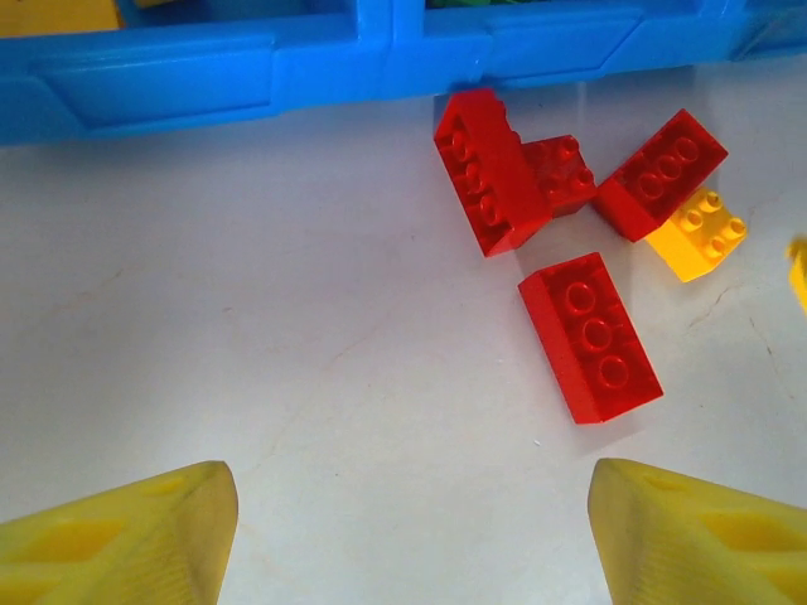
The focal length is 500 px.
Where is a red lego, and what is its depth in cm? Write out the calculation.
Pixel: (598, 359)
Edges: (557, 265), (621, 412)
Span in pixels = √((621 - 557)² + (412 - 265)²) = 160 px
True span ≈ 6.2 cm
Distance from the camera = focal length × true span / span in pixels = 500 × 6.2 / 160 = 19.4 cm
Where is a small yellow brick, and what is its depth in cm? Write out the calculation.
Pixel: (701, 233)
Edges: (668, 264), (727, 209)
Span in pixels = √((727 - 668)² + (264 - 209)²) = 81 px
True span ≈ 3.6 cm
Distance from the camera = focal length × true span / span in pixels = 500 × 3.6 / 81 = 22.2 cm
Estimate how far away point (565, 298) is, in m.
0.200
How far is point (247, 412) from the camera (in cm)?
18.3
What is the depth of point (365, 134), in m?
0.227
